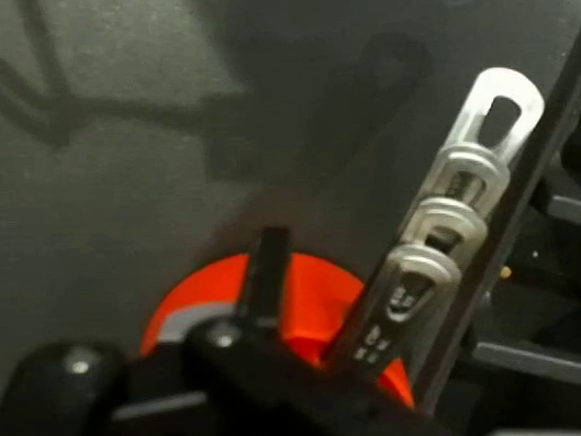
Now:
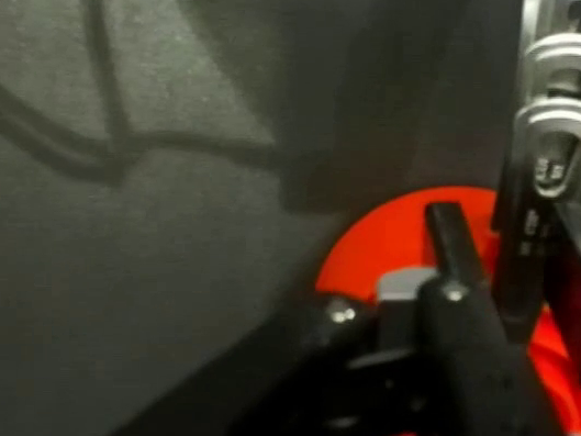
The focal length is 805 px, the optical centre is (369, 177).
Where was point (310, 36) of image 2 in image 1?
[240, 121]
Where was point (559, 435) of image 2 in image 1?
on the gripper
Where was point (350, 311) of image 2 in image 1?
on the gripper
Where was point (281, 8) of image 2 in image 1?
[221, 91]
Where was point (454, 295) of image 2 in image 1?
on the gripper
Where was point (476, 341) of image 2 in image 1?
on the gripper
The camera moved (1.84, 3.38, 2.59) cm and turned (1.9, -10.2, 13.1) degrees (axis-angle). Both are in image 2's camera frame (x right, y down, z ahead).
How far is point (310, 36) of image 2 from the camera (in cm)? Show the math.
Same point in image 1: (240, 121)
Lens distortion: small
With the camera's turn undone = (240, 121) rotated by (-1.9, 10.2, -13.1) degrees = (377, 162)
Disparity in y = 162 − 36 = 126 px
Pixels from centre = 162 − 177 = -15 px
Depth = (focal length × move down − pixels from centre × move ahead) ÷ disparity = (805 × 3.38 − (-15) × 2.59) ÷ 126 = (2720.9 − (-38.85)) ÷ 126 = 2759.75 ÷ 126 = 21.9 cm
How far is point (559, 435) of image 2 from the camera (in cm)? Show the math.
Same point in image 1: it moves with the camera, so can't triangulate
Estimated depth ≈ 8.9 cm
